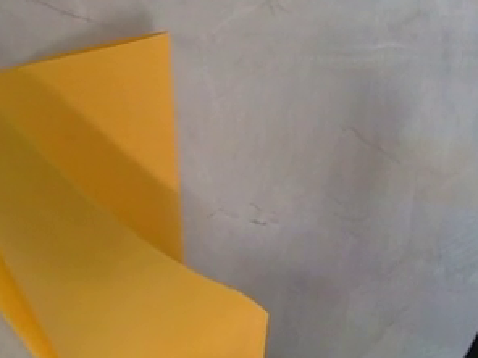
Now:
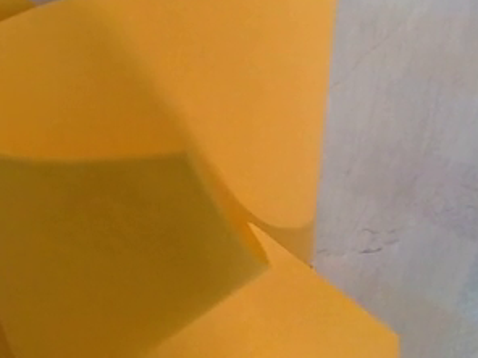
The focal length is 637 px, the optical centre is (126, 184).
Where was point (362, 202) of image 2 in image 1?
[247, 183]
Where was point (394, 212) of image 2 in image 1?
[273, 198]
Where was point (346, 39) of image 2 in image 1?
[224, 70]
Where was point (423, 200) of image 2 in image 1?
[295, 196]
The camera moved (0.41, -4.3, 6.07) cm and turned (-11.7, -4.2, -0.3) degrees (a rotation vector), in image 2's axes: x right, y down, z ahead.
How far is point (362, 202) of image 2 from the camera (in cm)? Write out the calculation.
In image 1: (247, 183)
Lens distortion: small
Corrected for the turn = (247, 183) rotated by (11.7, 4.2, 0.3) degrees = (300, 51)
Disparity in y = 51 - 202 = -151 px
Pixels from centre = 51 - 184 = -133 px
Depth = (focal length * move down - pixels from centre * move ahead) / disparity = (637 * (-4.3) - (-133) * 6.07) / (-151) = (-2739.1 - (-807.31)) / (-151) = -1931.79 / (-151) = 12.8 cm
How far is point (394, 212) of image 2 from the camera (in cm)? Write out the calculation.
In image 1: (273, 198)
Lens distortion: small
Corrected for the turn = (273, 198) rotated by (11.7, 4.2, 0.3) degrees = (326, 66)
Disparity in y = 66 - 212 = -146 px
Pixels from centre = 66 - 184 = -118 px
Depth = (focal length * move down - pixels from centre * move ahead) / disparity = (637 * (-4.3) - (-118) * 6.07) / (-146) = (-2739.1 - (-716.26)) / (-146) = -2022.84 / (-146) = 13.9 cm
